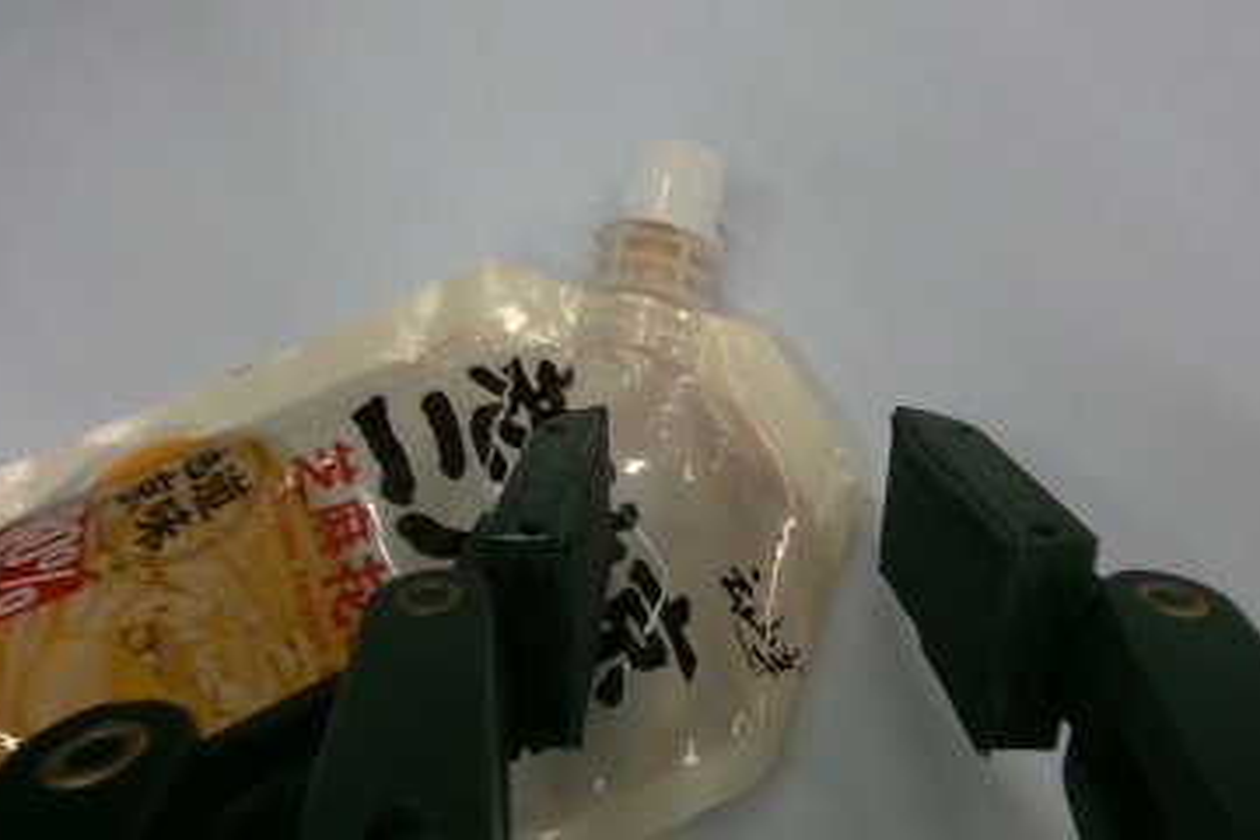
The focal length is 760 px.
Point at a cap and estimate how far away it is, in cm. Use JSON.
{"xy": [677, 173], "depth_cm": 12.7}
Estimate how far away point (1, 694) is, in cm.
9.7
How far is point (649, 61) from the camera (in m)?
0.16
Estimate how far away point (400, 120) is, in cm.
15.5
